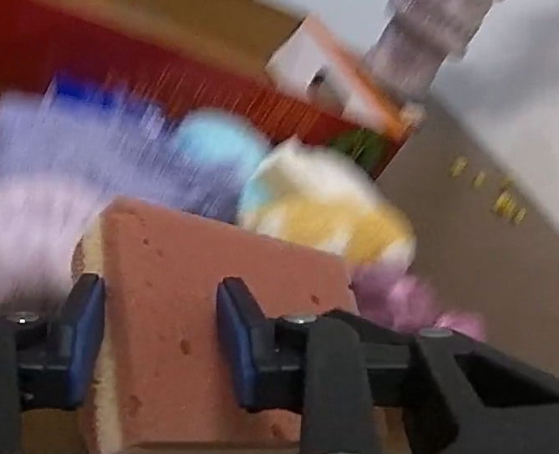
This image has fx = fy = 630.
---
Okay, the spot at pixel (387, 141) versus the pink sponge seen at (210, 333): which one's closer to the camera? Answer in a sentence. The nearer one is the pink sponge seen at (210, 333).
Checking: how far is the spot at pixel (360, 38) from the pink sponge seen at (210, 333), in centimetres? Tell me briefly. Estimated: 124.5 cm.
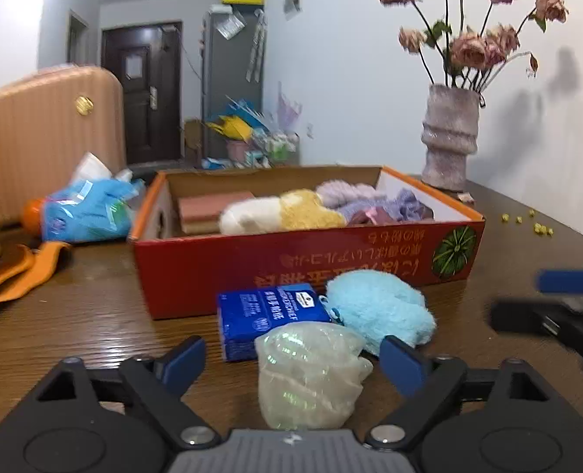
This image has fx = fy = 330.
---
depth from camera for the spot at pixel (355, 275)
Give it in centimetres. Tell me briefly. Depth: 24.4 cm.
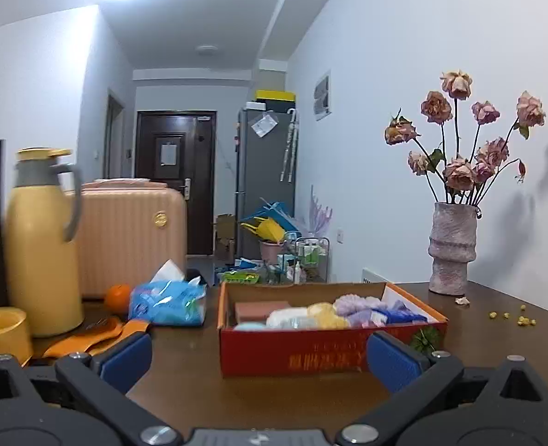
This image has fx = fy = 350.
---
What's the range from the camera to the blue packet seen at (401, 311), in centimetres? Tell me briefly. Close to 53.3 cm.
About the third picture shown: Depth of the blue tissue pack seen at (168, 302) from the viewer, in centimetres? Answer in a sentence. The blue tissue pack seen at (168, 302) sits about 56.4 cm away.
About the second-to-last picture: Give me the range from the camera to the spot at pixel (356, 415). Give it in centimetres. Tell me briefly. Somewhere near 17.0 cm.
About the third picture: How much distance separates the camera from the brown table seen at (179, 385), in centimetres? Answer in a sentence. The depth is 38.3 cm.
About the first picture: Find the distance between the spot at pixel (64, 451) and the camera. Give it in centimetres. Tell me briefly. 20.4 cm.
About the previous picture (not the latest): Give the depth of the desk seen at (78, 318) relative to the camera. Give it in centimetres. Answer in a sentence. The desk seen at (78, 318) sits about 23.2 cm away.
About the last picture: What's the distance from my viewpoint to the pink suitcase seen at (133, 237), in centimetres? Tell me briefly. Roughly 65.5 cm from the viewpoint.
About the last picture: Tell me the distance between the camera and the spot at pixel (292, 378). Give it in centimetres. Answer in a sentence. The camera is 41.9 cm from the spot at pixel (292, 378).
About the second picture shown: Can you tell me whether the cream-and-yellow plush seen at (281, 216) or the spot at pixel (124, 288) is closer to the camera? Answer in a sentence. The spot at pixel (124, 288) is closer to the camera.
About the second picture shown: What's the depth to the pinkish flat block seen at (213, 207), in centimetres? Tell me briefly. Maybe 39.2 cm.
